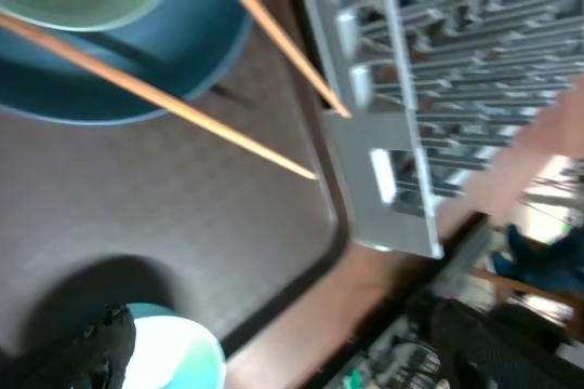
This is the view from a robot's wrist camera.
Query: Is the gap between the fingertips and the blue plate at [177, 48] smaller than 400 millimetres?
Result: Yes
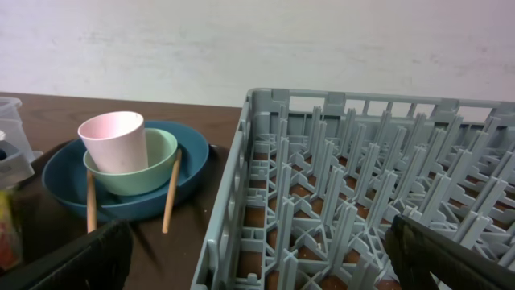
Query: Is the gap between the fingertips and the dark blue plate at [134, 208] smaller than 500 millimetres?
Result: Yes
